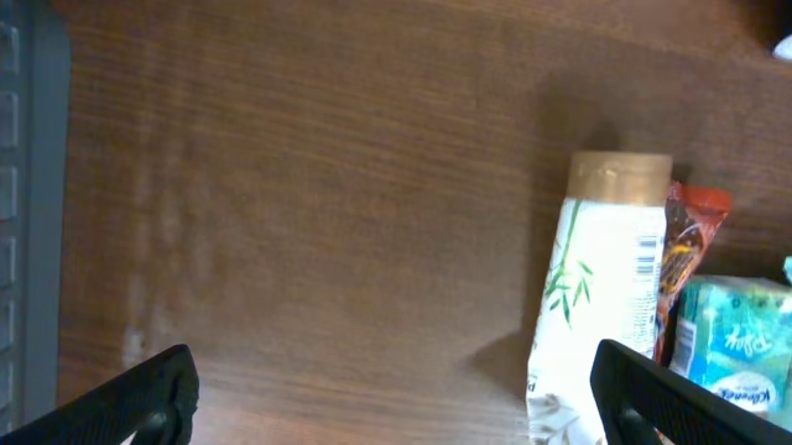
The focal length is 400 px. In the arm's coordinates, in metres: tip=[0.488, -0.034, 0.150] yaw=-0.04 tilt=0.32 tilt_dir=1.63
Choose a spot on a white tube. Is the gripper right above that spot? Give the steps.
White tube: at (594, 291)
Going straight down, the gripper lands at: (404, 242)
Offset right in the picture ≈ 0.099 m
Offset up in the picture ≈ -0.015 m
Picture right, in the arm's axes = (cos(yaw), sin(yaw)) = (cos(-0.04), sin(-0.04)) = (0.999, -0.040)
Picture up, in the arm's axes = (-sin(yaw), cos(yaw)) = (0.040, 0.999)
Move = offset right × picture right + offset up × picture up = 0.099 × (0.999, -0.040) + (-0.015) × (0.040, 0.999) = (0.098, -0.019) m
Goal = tip + move = (0.488, -0.034) + (0.098, -0.019) = (0.586, -0.053) m
Distance to move = √(0.098² + (-0.019)²) = 0.100 m
Lined up (within 0.02 m)? 0.100 ≥ 0.02, so no
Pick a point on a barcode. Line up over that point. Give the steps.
Barcode: at (644, 262)
Going straight down, the gripper lands at: (404, 242)
Offset right in the picture ≈ 0.121 m
Offset up in the picture ≈ 0.002 m
Picture right, in the arm's axes = (cos(yaw), sin(yaw)) = (cos(-0.04), sin(-0.04)) = (0.999, -0.040)
Picture up, in the arm's axes = (-sin(yaw), cos(yaw)) = (0.040, 0.999)
Move = offset right × picture right + offset up × picture up = 0.121 × (0.999, -0.040) + 0.002 × (0.040, 0.999) = (0.121, -0.003) m
Goal = tip + move = (0.488, -0.034) + (0.121, -0.003) = (0.609, -0.037) m
Distance to move = √(0.121² + (-0.003)²) = 0.121 m
Lined up before the move (within 0.02 m)? 0.121 ≥ 0.02, so no
